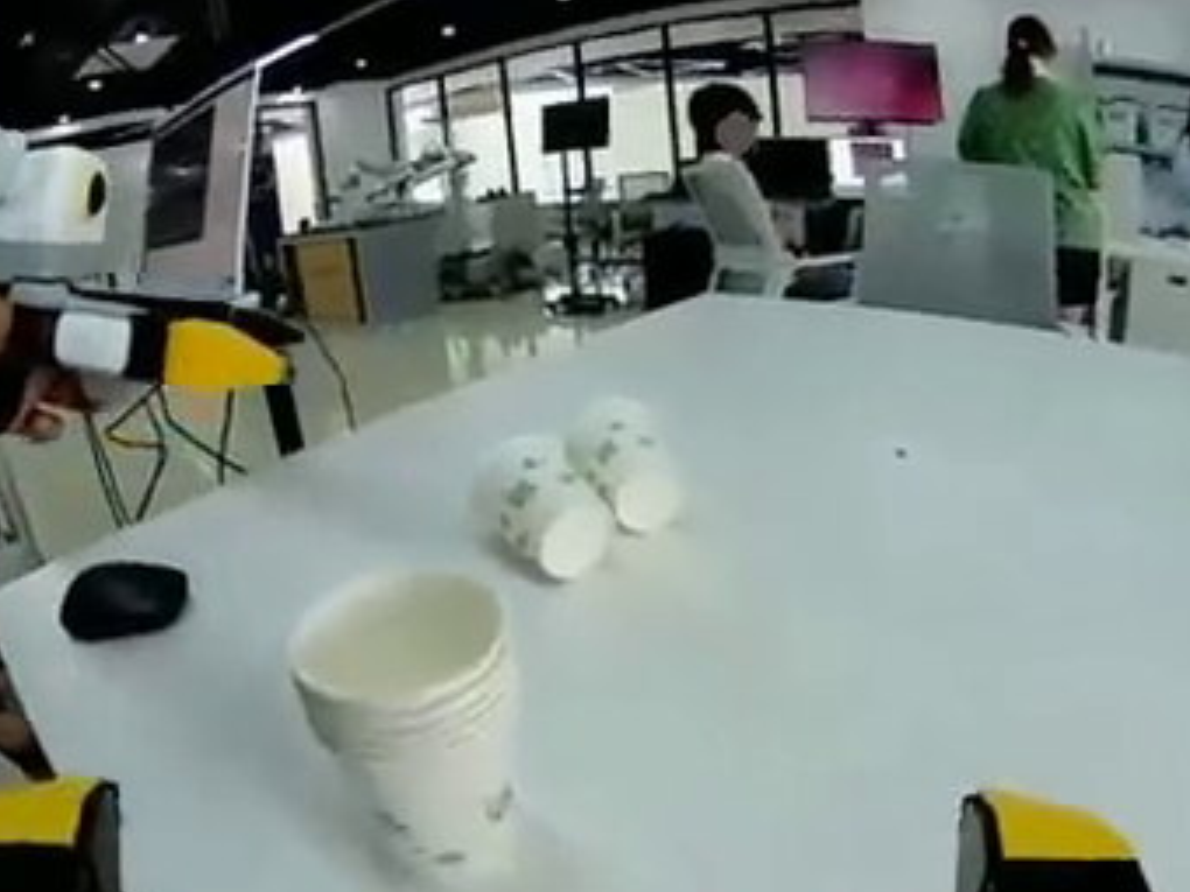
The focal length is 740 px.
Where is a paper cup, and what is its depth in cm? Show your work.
Pixel: (540, 508)
Edges: (492, 455), (596, 559)
Size in pixels = √((596 - 492)² + (559 - 455)²) = 147 px
Real size ≈ 9.4 cm
Distance = focal length × real size / size in pixels = 740 × 9.4 / 147 = 47.3 cm
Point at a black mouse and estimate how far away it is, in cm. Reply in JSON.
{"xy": [120, 596], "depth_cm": 43.2}
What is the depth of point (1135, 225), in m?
2.10
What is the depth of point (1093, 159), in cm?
169.0
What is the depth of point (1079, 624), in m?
0.33
